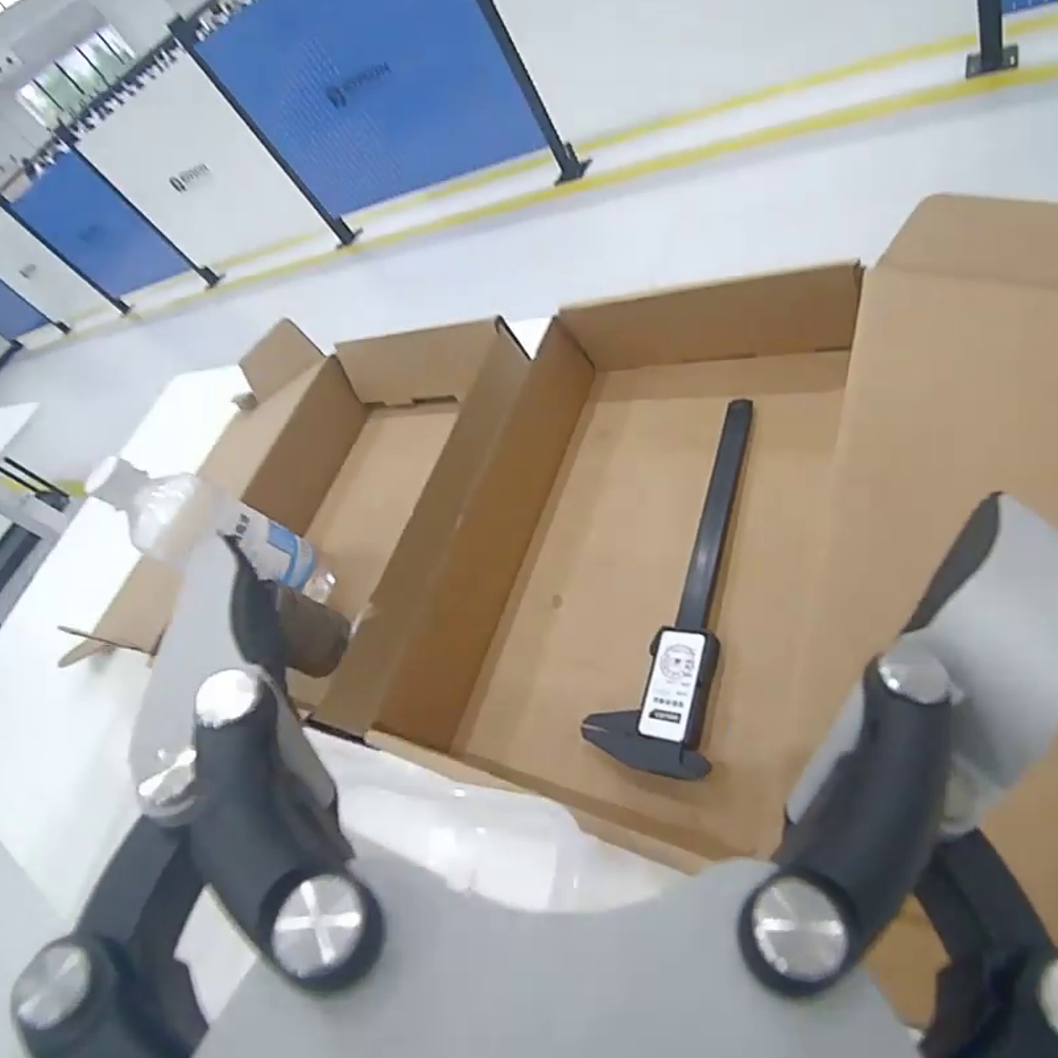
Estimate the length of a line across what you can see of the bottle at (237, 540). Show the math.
Physical span ≈ 18.2 cm
Edge pixels: (85, 483), (333, 576)
Span in pixels = √((333 − 85)² + (576 − 483)²) = 265 px
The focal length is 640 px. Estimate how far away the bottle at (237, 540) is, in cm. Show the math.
Depth = focal length × physical span ÷ span in pixels = 640 × 18.2 ÷ 265 = 44.0 cm
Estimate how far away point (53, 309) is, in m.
5.691
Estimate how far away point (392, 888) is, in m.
0.061
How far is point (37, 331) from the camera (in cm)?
607.9
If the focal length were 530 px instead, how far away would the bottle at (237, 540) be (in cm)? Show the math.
Depth = focal length × physical span ÷ span in pixels = 530 × 18.2 ÷ 265 = 36.4 cm
